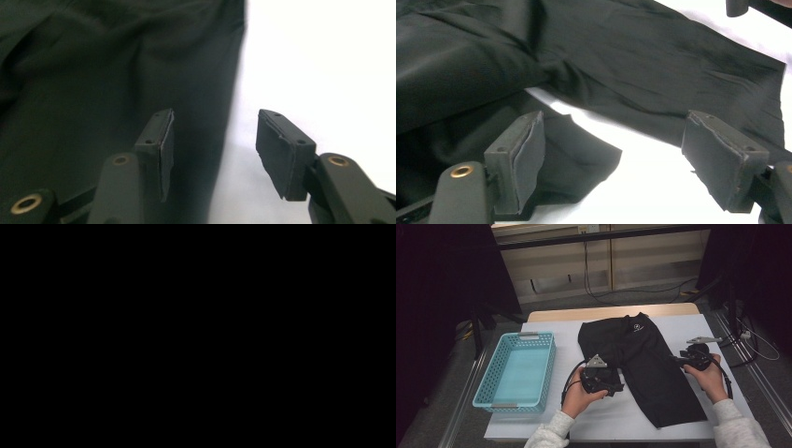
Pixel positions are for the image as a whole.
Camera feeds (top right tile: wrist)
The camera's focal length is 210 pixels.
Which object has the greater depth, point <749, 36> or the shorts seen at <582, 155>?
point <749, 36>
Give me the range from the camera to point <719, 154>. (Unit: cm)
around 7.5 cm
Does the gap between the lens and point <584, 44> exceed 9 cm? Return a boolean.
true
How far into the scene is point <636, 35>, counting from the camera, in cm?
around 24.4 cm
